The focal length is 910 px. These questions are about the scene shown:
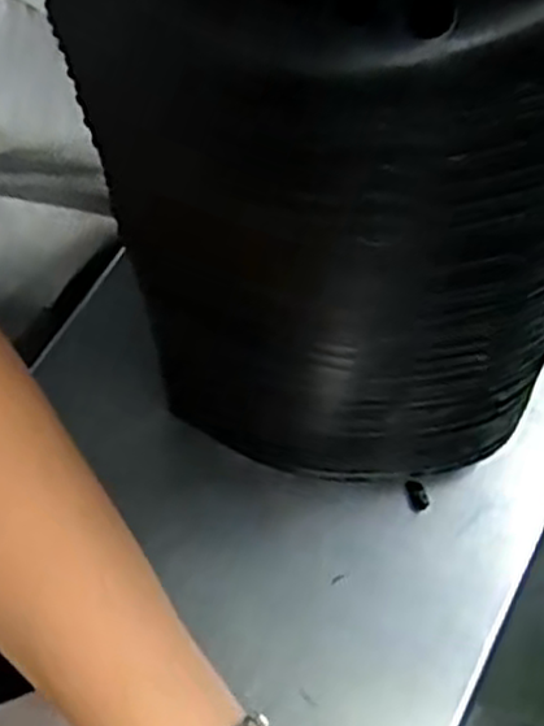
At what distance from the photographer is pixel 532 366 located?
1.112 ft

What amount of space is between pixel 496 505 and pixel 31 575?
8.65 inches

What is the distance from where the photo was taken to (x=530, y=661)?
0.41m

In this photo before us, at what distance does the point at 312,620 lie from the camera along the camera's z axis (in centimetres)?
38.8

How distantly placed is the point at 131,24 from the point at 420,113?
7.6 cm

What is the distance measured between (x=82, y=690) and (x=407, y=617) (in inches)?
6.33

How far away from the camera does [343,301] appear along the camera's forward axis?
0.916ft

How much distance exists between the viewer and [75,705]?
0.28 m

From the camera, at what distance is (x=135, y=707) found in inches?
10.73

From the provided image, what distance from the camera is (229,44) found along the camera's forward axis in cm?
21.9

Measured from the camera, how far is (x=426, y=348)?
30.8 centimetres

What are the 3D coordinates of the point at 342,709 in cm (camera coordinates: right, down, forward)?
(2.7, 13.9, 37.3)

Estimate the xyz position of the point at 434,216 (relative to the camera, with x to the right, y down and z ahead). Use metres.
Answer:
(0.042, -0.039, 0.240)

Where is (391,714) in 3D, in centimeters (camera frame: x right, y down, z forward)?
(4.7, 14.0, 37.3)

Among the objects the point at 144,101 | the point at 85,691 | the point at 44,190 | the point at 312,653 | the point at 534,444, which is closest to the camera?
the point at 144,101

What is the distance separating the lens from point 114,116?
249mm

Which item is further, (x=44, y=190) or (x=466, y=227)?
(x=44, y=190)

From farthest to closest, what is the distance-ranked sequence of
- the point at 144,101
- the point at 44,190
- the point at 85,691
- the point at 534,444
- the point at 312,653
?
the point at 44,190 > the point at 534,444 > the point at 312,653 > the point at 85,691 > the point at 144,101

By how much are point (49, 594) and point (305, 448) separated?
0.484 feet

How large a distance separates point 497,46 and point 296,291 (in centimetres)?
10.3

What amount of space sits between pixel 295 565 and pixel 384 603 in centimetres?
4.0

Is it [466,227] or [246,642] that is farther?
[246,642]

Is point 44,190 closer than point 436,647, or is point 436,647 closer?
point 436,647
